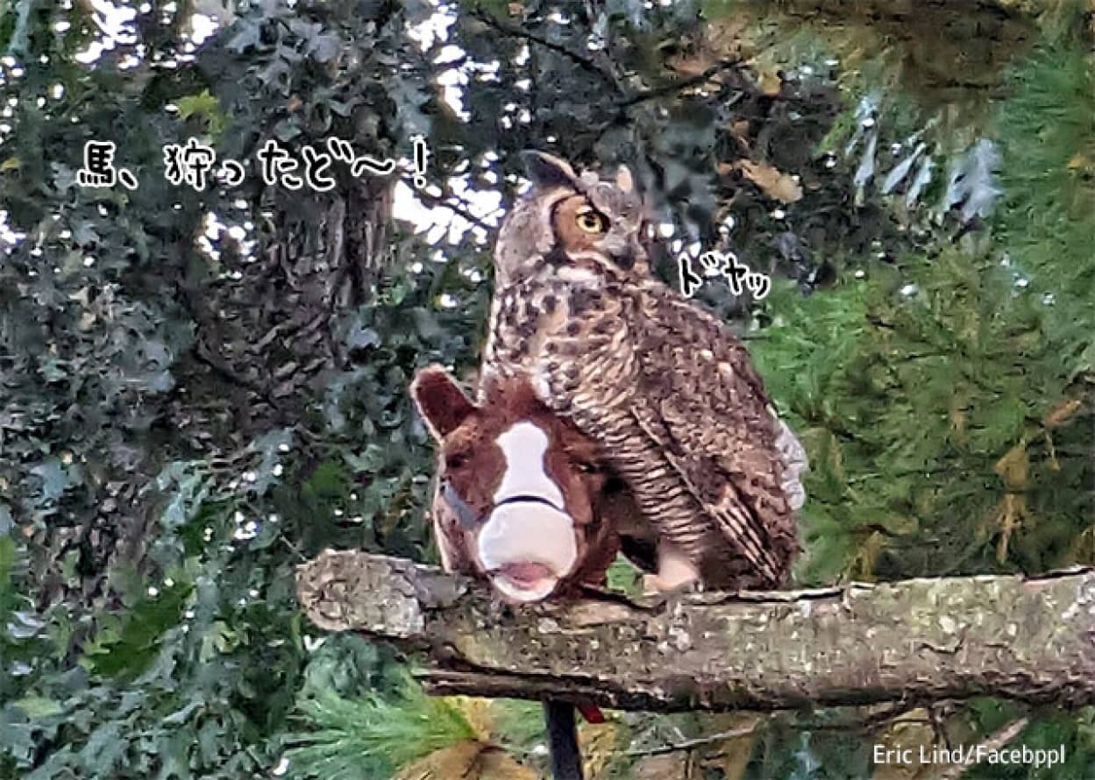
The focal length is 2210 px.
Longest visible extent of the great horned owl at x=645, y=379 (cm)? Leave out the unit.
Answer:
49
Please work out how wide the brown plush horse toy at x=520, y=492 is. (Unit: cm) Leave out the unit.
Answer:
18
Estimate the camera's range to the brown plush horse toy at x=520, y=492. (Unit: cm) Leave out the unit.
Answer:
214
